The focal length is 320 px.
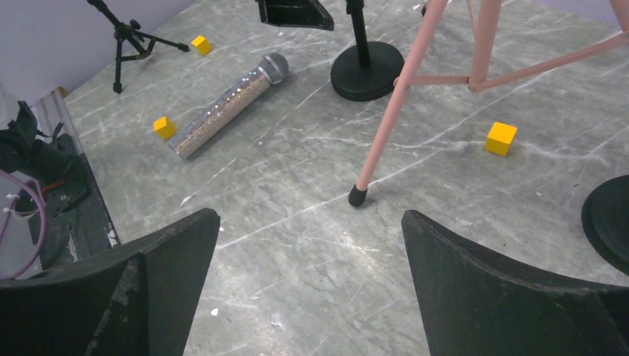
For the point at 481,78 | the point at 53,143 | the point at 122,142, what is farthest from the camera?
the point at 53,143

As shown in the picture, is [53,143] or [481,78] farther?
[53,143]

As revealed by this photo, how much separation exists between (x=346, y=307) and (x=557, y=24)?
19.08 inches

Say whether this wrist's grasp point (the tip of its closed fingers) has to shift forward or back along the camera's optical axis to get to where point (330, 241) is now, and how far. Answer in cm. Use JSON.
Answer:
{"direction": "forward", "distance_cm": 23.8}

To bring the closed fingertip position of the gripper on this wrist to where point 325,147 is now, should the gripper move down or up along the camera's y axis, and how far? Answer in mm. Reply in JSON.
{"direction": "up", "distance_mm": 59}

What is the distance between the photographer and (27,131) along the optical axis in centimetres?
50.0

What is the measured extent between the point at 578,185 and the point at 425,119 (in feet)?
0.612

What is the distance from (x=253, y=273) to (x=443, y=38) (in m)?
0.445

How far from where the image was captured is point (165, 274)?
0.102 m

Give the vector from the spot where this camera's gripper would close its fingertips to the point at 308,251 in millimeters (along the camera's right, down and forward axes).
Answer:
(-8, 72, 239)

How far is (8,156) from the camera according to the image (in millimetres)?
489

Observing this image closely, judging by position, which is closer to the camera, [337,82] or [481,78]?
[481,78]

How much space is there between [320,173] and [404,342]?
0.225 metres

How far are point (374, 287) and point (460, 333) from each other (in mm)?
271

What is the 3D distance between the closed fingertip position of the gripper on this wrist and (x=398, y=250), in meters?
0.240

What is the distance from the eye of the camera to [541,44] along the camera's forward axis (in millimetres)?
443

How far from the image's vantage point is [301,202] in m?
0.426

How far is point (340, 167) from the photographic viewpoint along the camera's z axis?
43.5cm

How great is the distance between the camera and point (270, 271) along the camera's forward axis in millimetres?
390

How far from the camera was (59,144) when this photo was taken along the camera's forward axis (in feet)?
2.072

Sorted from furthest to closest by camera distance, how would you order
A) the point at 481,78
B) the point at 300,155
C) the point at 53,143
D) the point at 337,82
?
the point at 53,143, the point at 337,82, the point at 300,155, the point at 481,78

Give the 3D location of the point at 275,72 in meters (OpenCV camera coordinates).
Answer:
(-0.072, -0.168, 0.519)

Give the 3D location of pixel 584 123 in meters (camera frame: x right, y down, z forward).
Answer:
(0.309, -0.062, 0.372)

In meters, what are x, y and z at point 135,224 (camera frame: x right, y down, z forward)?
(-0.282, 0.073, 0.487)

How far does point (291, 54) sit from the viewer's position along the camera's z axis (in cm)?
58.3

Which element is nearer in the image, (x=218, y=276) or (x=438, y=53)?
(x=218, y=276)

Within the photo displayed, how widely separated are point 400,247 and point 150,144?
46.2cm
